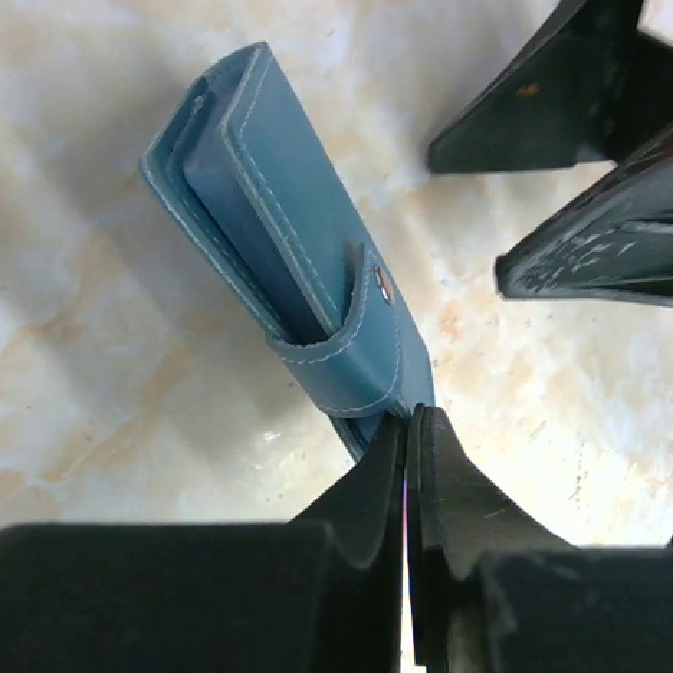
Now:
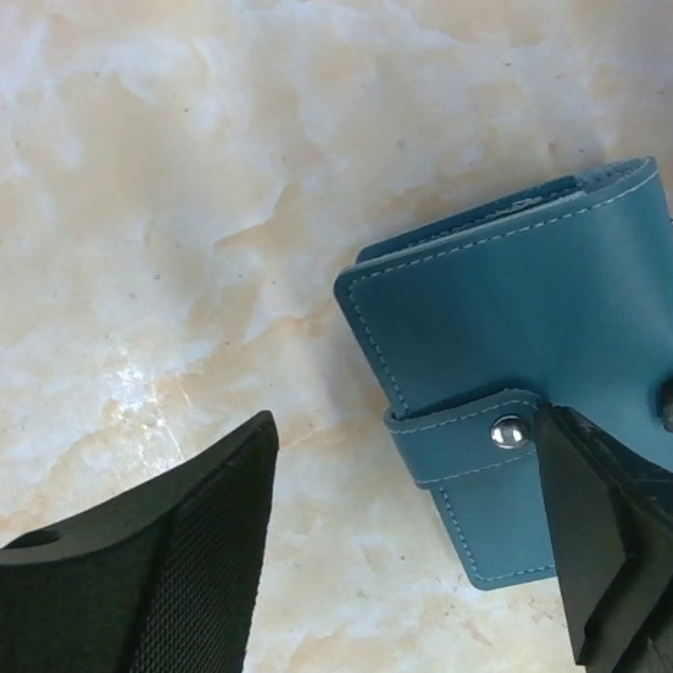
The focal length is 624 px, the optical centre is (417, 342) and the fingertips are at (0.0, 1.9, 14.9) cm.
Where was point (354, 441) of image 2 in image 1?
[143, 439]
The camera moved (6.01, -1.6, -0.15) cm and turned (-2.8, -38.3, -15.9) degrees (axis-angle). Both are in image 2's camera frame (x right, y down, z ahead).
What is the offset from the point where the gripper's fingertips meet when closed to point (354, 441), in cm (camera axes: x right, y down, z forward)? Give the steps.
Same point in image 1: (143, 439)
Lens distortion: small
Without the rotation = (143, 439) rotated by (2.8, 38.3, 15.9) degrees = (564, 386)
Shift in x = 564 - 354 = 210 px
Pixels from centre = 564 - 417 = 147 px
Depth = (focal length * move right - pixels from centre * move ahead) / shift = (624 * 6.01 - 147 * (-0.15)) / 210 = (3750.24 - (-22.05)) / 210 = 3772.29 / 210 = 18.0 cm
Right of the camera = (x - centre x) * depth / focal length = (354 - 417) * 18.0 / 624 = -1.8 cm
Down from the camera = (y - centre y) * depth / focal length = (441 - 342) * 18.0 / 624 = 2.9 cm
Offset = (right, down, depth) - fingertips = (-1.8, 2.9, 18.0) - (0.0, 1.9, 14.9) = (-1.8, 1.0, 3.1) cm
If I closed now, would that point be between the fingertips? no
